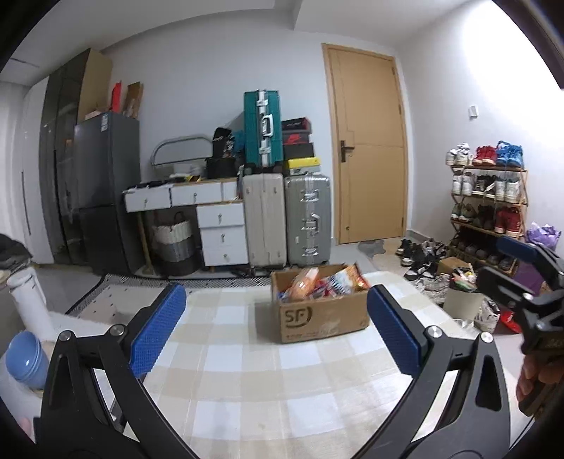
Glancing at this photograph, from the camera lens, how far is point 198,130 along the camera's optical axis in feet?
6.37

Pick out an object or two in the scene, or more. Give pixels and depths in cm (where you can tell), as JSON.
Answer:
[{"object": "door", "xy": [370, 152], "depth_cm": 227.9}, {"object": "brown cardboard box", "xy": [319, 314], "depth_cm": 45.2}, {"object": "checked tablecloth", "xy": [247, 381], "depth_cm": 32.7}, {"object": "shoe rack", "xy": [490, 205]}, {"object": "dark fridge", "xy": [102, 191], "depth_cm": 150.6}, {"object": "blue bowl", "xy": [25, 357]}]

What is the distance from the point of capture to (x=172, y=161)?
1.96 m

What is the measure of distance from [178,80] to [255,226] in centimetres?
180.8

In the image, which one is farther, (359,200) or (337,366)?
(359,200)

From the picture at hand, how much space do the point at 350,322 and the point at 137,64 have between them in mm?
3082

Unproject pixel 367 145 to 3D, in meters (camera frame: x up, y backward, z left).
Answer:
(0.898, -2.256, -1.049)

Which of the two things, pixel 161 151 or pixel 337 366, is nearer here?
pixel 337 366

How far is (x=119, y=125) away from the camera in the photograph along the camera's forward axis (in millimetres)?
1448

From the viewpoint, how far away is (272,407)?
26.4 centimetres

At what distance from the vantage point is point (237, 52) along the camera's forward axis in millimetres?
1795

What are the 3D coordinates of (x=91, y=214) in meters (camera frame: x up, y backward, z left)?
(0.078, -1.553, 1.840)

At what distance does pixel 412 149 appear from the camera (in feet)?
7.75

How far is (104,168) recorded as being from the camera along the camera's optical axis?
4.775 feet

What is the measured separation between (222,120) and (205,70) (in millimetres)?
671

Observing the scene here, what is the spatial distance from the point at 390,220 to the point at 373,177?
24.29 inches

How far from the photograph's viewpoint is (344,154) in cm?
225.2

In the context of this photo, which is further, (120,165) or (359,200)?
(359,200)
